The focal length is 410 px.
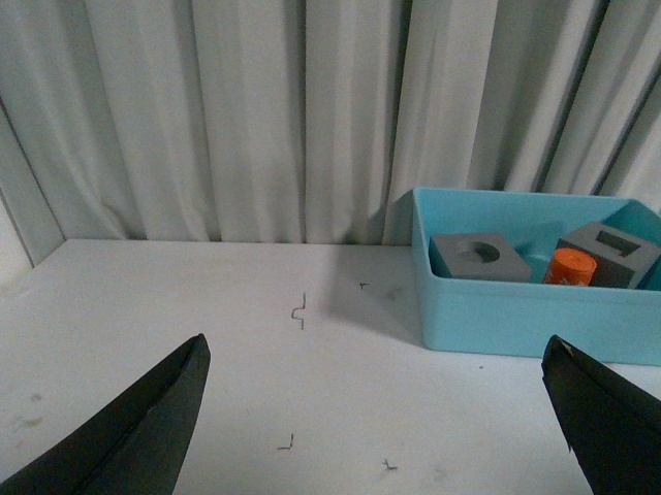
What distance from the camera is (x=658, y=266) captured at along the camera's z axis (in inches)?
20.19

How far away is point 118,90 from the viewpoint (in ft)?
1.711

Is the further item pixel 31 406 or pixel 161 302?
pixel 161 302

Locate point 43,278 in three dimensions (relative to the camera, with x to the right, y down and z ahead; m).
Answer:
(-0.403, 0.036, 0.575)

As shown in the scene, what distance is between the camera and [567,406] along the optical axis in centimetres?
9.0

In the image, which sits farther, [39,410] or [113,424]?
[39,410]

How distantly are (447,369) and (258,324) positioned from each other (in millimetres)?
226

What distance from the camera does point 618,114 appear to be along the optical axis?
52.6 centimetres

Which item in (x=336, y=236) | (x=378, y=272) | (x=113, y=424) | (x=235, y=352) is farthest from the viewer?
(x=336, y=236)

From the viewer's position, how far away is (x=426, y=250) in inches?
17.87

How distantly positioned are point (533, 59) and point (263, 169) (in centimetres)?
37.9

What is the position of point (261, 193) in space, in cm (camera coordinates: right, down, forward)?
(-10.1, -8.9, 61.1)

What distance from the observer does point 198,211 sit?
64.0 cm

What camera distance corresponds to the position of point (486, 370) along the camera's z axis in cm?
44.4

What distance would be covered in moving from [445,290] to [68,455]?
15.06 inches

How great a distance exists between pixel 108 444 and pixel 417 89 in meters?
0.521

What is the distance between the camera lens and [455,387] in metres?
0.424
